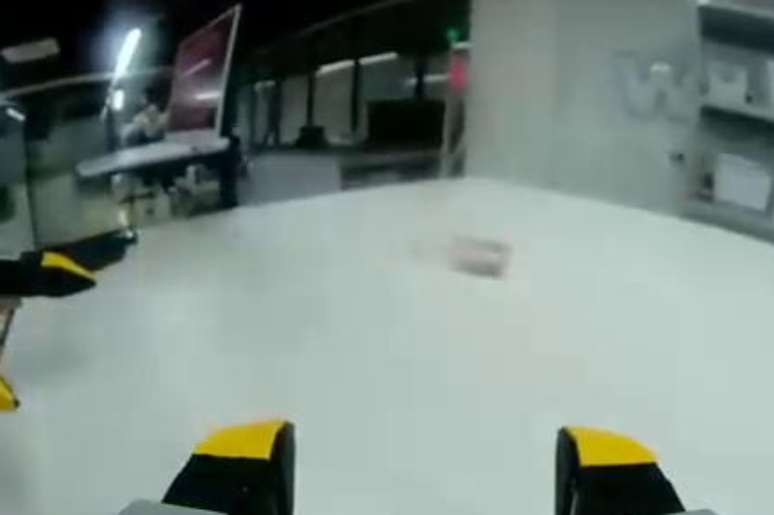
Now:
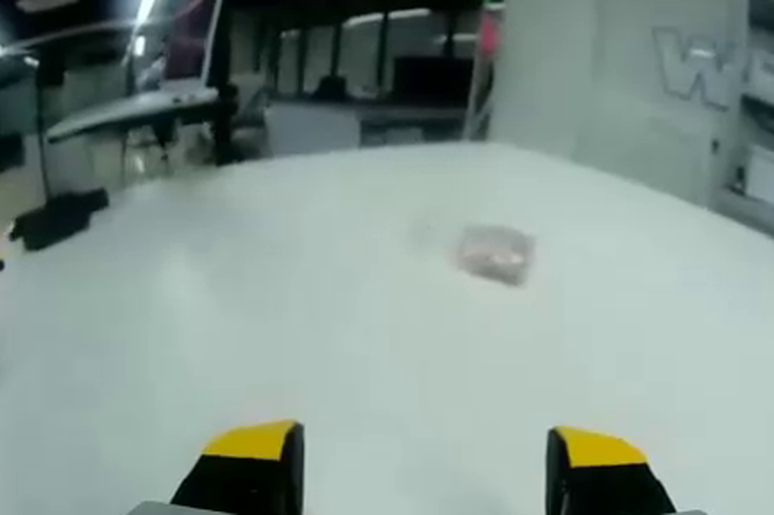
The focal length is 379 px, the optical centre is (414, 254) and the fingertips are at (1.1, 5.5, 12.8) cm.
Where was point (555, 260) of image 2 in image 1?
[530, 264]
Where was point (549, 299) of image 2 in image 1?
[530, 302]
